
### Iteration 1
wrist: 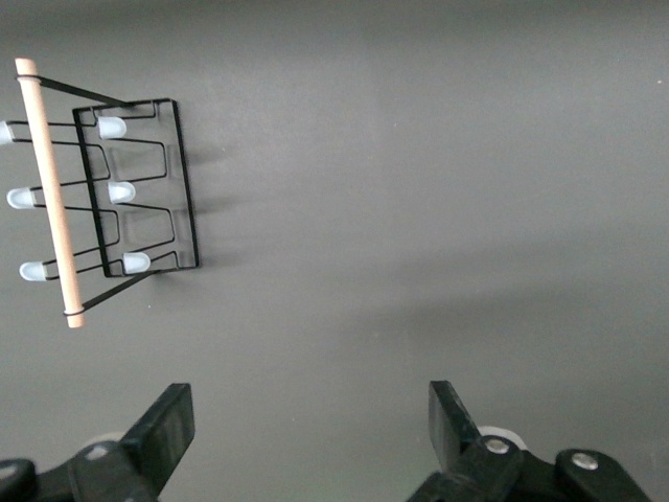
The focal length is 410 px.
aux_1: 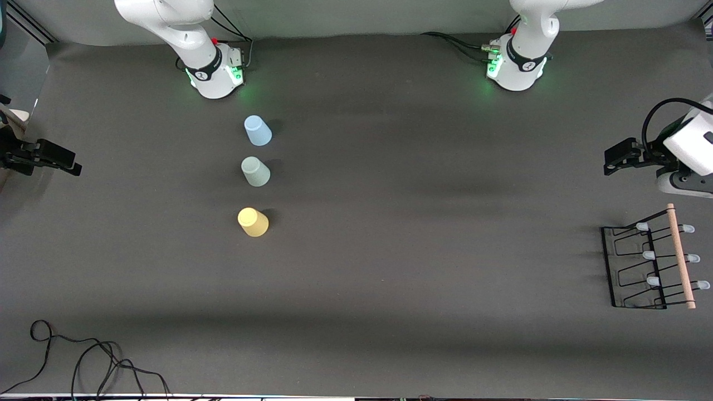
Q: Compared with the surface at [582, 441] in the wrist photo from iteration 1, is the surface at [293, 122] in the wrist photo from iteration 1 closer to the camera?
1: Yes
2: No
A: 1

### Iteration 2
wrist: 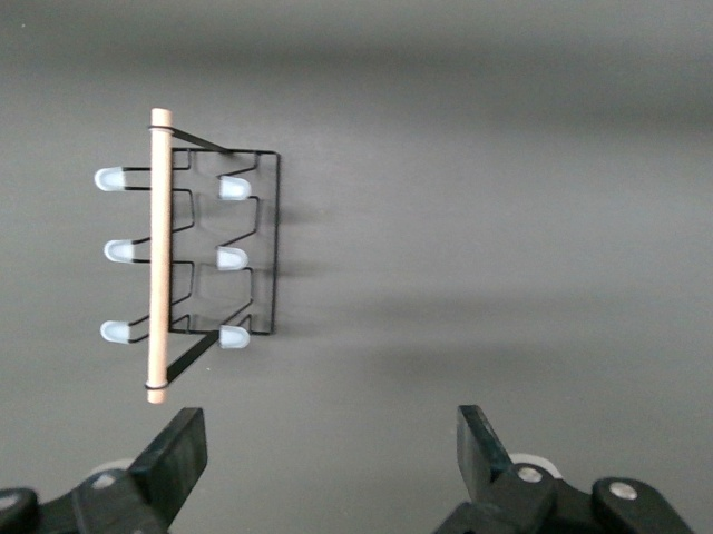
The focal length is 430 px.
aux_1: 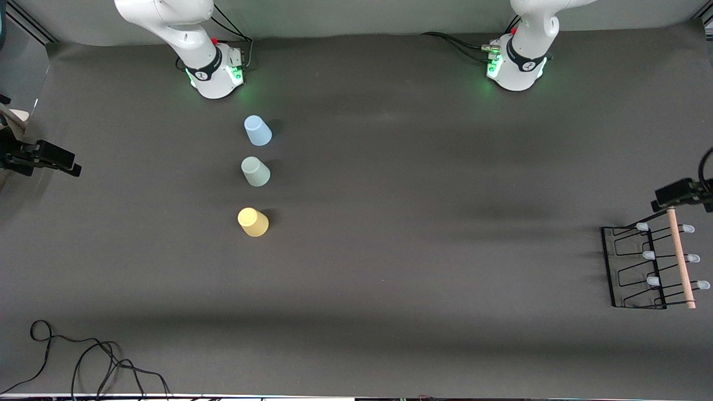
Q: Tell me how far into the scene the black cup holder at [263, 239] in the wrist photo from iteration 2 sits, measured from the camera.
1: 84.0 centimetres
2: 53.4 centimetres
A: 2
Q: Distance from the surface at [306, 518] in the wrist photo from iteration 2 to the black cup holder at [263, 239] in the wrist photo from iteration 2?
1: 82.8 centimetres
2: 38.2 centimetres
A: 2

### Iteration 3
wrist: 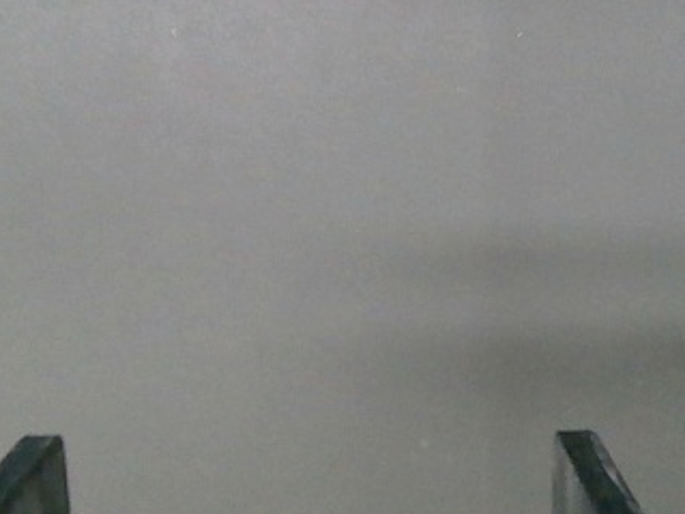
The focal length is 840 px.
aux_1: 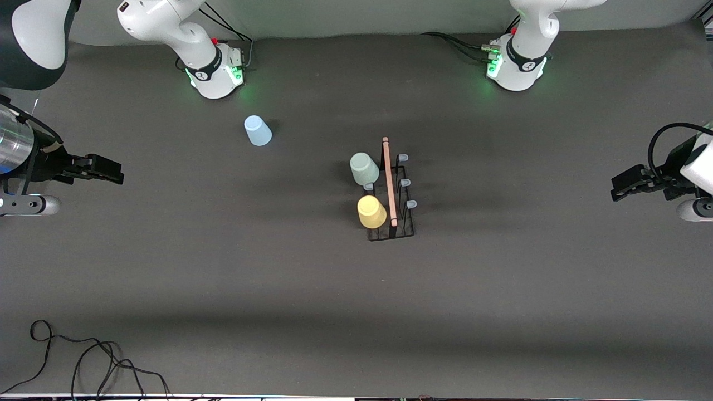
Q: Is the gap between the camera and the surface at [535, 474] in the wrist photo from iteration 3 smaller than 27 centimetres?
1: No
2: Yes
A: 1
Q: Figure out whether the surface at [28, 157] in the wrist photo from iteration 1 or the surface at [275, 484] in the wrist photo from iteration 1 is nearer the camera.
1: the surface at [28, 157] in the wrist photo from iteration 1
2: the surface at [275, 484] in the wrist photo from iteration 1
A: 1
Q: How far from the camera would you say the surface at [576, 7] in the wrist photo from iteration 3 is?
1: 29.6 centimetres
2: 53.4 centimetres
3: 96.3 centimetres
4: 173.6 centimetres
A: 2
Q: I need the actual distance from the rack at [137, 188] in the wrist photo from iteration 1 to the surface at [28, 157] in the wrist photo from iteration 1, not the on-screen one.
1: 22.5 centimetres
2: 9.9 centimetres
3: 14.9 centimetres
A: 3
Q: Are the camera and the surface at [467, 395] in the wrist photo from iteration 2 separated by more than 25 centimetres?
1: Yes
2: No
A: 1
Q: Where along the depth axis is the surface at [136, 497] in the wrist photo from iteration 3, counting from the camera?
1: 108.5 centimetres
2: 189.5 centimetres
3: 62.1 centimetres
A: 3
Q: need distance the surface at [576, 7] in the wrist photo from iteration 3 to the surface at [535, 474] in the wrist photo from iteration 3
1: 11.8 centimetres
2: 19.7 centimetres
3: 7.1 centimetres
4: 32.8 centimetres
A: 4
